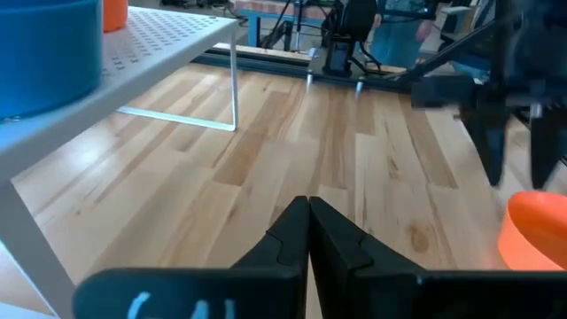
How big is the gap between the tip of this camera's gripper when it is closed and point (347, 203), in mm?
237

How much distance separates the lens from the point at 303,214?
3.45 inches

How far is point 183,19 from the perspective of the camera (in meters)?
0.356

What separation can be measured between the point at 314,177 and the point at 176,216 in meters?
0.171

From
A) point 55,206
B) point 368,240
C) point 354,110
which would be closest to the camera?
point 368,240

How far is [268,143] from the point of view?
0.427 metres

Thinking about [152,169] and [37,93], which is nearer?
[37,93]

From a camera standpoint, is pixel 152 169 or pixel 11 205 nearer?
pixel 11 205

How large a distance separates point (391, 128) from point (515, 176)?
7.29 inches

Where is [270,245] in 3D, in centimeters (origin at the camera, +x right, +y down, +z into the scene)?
(-0.3, 1.9, 6.6)

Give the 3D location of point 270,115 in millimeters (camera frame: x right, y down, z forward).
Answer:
(-26, -81, 497)

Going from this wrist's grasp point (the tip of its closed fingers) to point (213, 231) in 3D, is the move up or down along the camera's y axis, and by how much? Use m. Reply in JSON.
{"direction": "down", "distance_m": 0.052}

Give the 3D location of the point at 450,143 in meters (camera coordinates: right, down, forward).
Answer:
(0.266, -0.030, 0.460)

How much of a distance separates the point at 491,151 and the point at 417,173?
0.138m

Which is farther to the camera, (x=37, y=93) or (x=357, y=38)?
(x=357, y=38)

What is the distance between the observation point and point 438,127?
1.661 feet

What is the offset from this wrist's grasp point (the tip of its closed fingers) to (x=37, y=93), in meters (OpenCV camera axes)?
(-0.130, -0.052, 0.028)

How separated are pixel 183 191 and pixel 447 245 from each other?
0.294 meters

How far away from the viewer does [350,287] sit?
61 mm

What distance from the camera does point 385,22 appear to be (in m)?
1.586

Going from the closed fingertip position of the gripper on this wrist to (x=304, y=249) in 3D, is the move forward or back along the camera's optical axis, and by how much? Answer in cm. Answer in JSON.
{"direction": "back", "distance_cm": 4.3}

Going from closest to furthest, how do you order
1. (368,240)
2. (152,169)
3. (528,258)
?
1. (368,240)
2. (528,258)
3. (152,169)

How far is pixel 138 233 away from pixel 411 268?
28.9 centimetres

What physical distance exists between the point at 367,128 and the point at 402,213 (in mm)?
196

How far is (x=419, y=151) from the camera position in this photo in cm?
43.8

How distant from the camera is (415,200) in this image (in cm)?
34.6

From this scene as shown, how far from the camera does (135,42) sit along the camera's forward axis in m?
0.262
